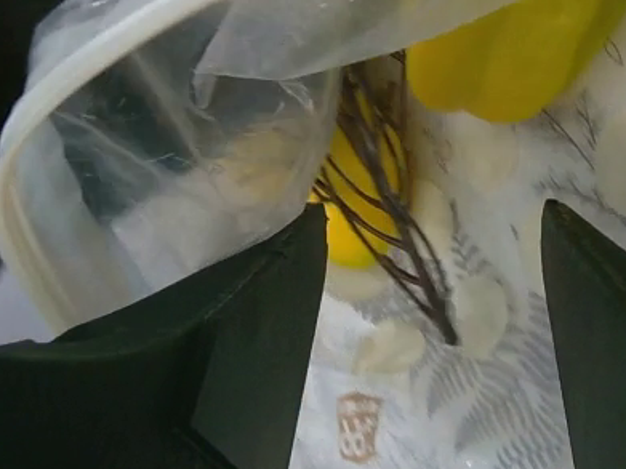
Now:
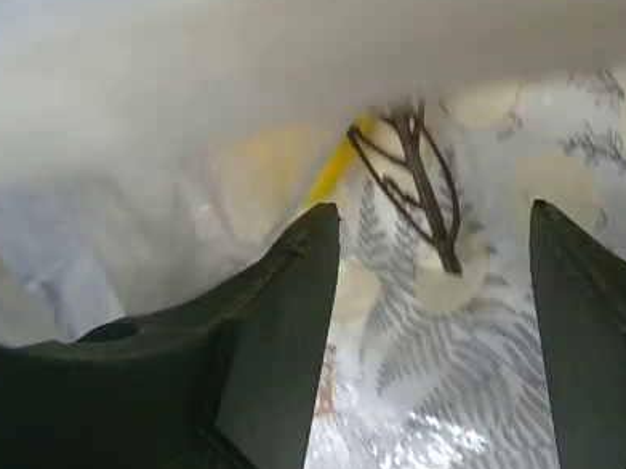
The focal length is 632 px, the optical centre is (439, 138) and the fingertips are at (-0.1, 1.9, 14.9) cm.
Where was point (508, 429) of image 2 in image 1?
[532, 435]
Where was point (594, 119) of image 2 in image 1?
[554, 163]
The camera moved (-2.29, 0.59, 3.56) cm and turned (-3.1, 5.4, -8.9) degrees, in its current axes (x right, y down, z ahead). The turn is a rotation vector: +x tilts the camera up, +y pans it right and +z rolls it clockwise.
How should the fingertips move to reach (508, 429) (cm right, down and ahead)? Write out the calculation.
In image 1: (532, 435)
Lens distortion: small
Without the rotation = (532, 435) rotated by (3.1, -5.4, 8.9) degrees = (428, 399)
Disparity in x = 428 − 508 = -80 px
Pixels from centre = 428 − 439 = -11 px
Depth = (focal length × move right − pixels from centre × move ahead) ÷ disparity = (632 × (-2.29) − (-11) × 3.56) ÷ (-80) = (-1447.28 − (-39.16)) ÷ (-80) = -1408.12 ÷ (-80) = 17.6 cm
Right of the camera = (x − centre x) × depth ÷ focal length = (508 − 439) × 17.6 ÷ 632 = 1.9 cm
Down from the camera = (y − centre y) × depth ÷ focal length = (429 − 138) × 17.6 ÷ 632 = 8.1 cm
From the fingertips = (right, down, depth) − fingertips = (1.9, 8.1, 17.6) − (-0.1, 1.9, 14.9) = (2.0, 6.2, 2.7) cm
Would closing now pinch that exact spot? no
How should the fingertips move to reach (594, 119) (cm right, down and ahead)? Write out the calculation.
In image 1: (554, 163)
Lens distortion: small
Without the rotation = (554, 163) rotated by (3.1, -5.4, 8.9) degrees = (491, 141)
Disparity in x = 491 − 594 = -103 px
Pixels from centre = 491 − 439 = 52 px
Depth = (focal length × move right − pixels from centre × move ahead) ÷ disparity = (632 × (-2.29) − 52 × 3.56) ÷ (-103) = (-1447.28 − 185.12) ÷ (-103) = -1632.4 ÷ (-103) = 15.8 cm
Right of the camera = (x − centre x) × depth ÷ focal length = (594 − 439) × 15.8 ÷ 632 = 3.9 cm
Down from the camera = (y − centre y) × depth ÷ focal length = (119 − 138) × 15.8 ÷ 632 = -0.5 cm
From the fingertips = (right, down, depth) − fingertips = (3.9, -0.5, 15.8) − (-0.1, 1.9, 14.9) = (4.0, -2.4, 0.9) cm
Would closing now pinch that exact spot? no
